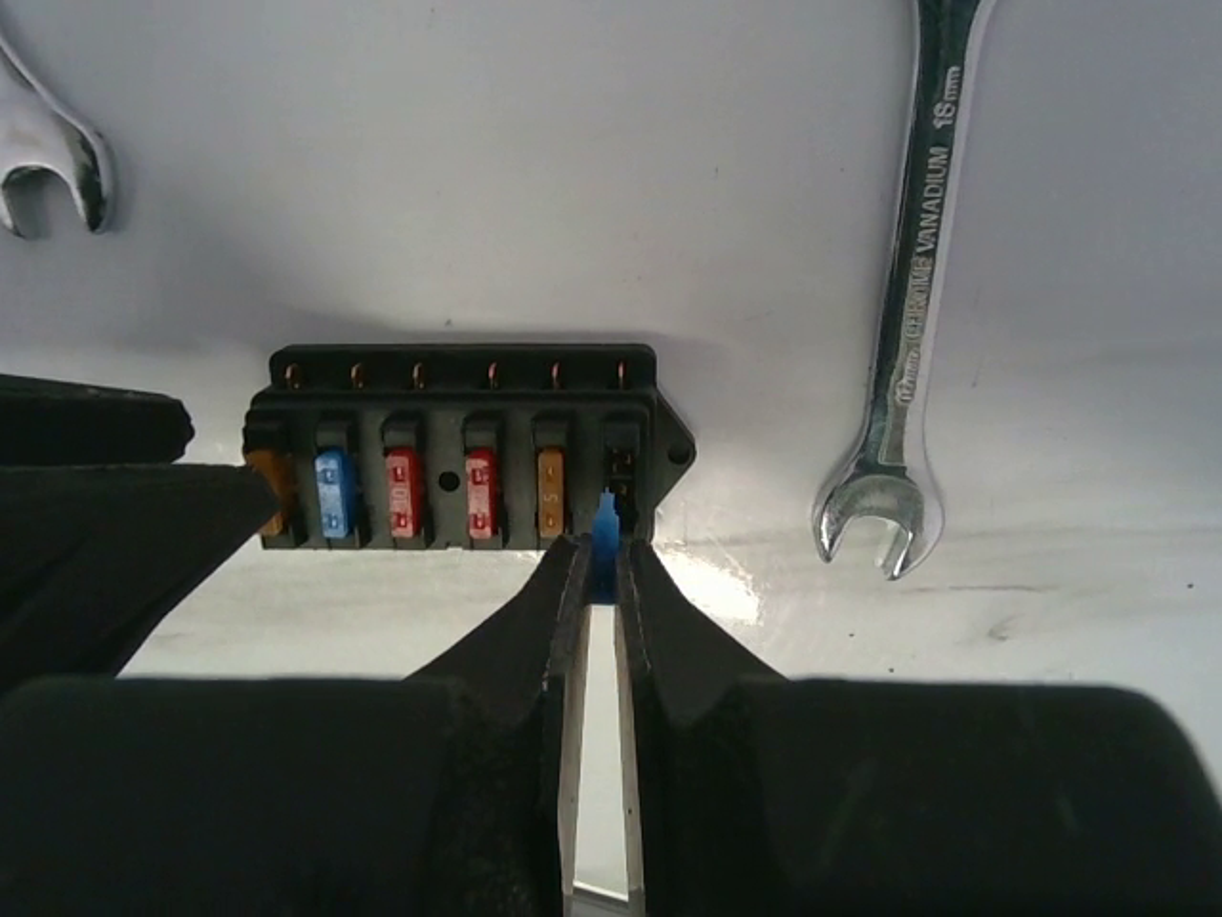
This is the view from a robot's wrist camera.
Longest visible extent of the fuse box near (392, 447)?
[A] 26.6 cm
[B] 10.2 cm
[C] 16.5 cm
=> [B] 10.2 cm
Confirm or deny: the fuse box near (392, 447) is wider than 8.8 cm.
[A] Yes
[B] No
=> [B] No
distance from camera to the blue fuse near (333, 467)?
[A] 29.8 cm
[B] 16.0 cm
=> [B] 16.0 cm
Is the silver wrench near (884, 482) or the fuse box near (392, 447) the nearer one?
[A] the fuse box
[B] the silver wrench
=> [A] the fuse box
